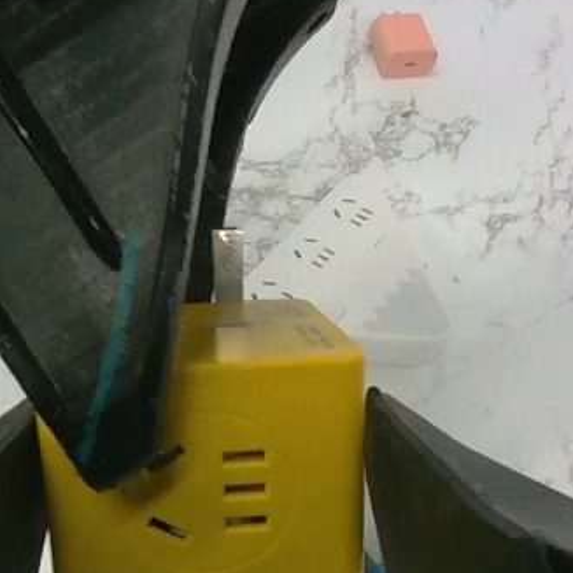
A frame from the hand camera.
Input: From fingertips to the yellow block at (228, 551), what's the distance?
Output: About 33 millimetres
